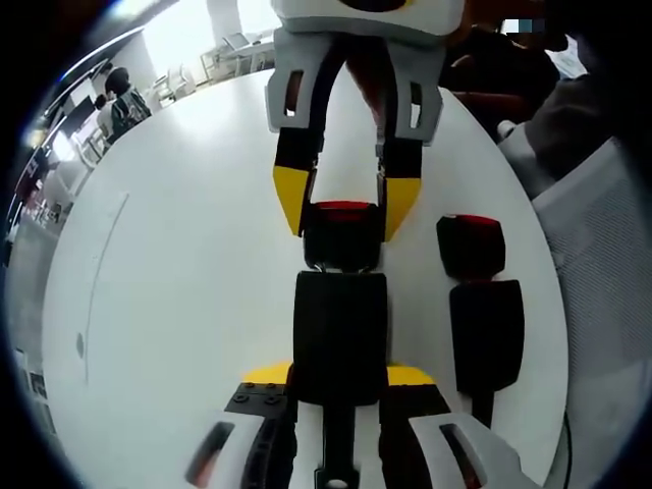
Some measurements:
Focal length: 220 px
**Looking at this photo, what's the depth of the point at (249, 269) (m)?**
0.151 metres

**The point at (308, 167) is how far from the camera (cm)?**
11.1 centimetres

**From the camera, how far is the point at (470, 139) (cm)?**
22.2 centimetres

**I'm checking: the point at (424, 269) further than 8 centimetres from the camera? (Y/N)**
Y

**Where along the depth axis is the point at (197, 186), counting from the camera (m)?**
0.188 metres

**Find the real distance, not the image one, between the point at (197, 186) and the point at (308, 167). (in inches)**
6.2 inches

